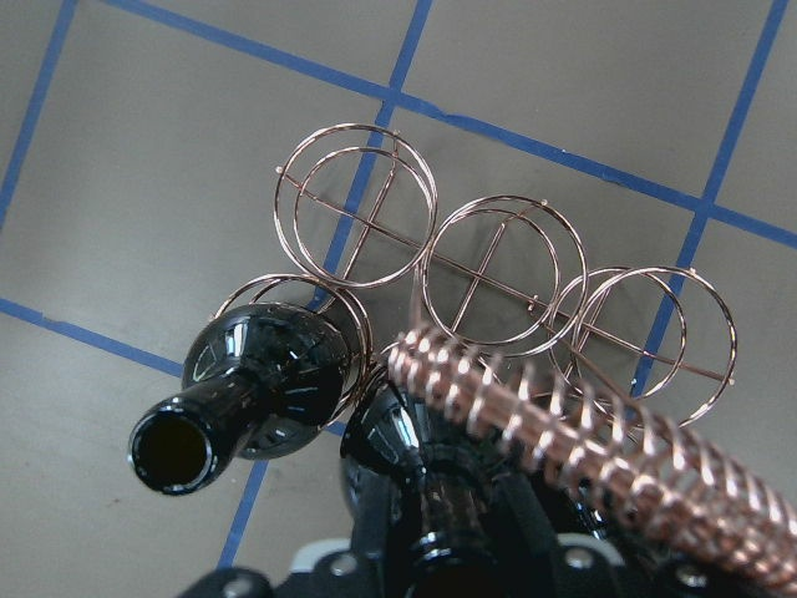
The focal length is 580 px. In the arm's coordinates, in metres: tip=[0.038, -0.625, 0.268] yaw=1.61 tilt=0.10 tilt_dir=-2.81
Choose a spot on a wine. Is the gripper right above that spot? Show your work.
Wine: at (405, 441)
Spot straight below the gripper: (444, 511)
Error right in the picture ≈ -0.012 m
Error up in the picture ≈ 0.010 m
Picture right, in the arm's axes = (cos(yaw), sin(yaw)) = (cos(1.61), sin(1.61)) = (-0.039, 0.999)
Picture up, in the arm's axes = (-sin(yaw), cos(yaw)) = (-0.999, -0.039)
Move = error right × picture right + error up × picture up = -0.012 × (-0.039, 0.999) + 0.010 × (-0.999, -0.039) = (-0.010, -0.012) m
Goal = tip + move = (0.038, -0.625) + (-0.010, -0.012) = (0.028, -0.637) m
Distance to move = √((-0.010)² + (-0.012)²) = 0.016 m
Lined up (within 0.02 m)? 0.016 < 0.02, so yes
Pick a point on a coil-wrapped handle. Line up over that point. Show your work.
Coil-wrapped handle: at (585, 462)
Spot straight below the gripper: (444, 511)
Error right in the picture ≈ 0.039 m
Error up in the picture ≈ 0.011 m
Picture right, in the arm's axes = (cos(yaw), sin(yaw)) = (cos(1.61), sin(1.61)) = (-0.039, 0.999)
Picture up, in the arm's axes = (-sin(yaw), cos(yaw)) = (-0.999, -0.039)
Move = error right × picture right + error up × picture up = 0.039 × (-0.039, 0.999) + 0.011 × (-0.999, -0.039) = (-0.013, 0.039) m
Goal = tip + move = (0.038, -0.625) + (-0.013, 0.039) = (0.025, -0.586) m
Distance to move = √((-0.013)² + 0.039²) = 0.041 m
Lined up to begin with (within 0.02 m)? 0.041 ≥ 0.02, so no
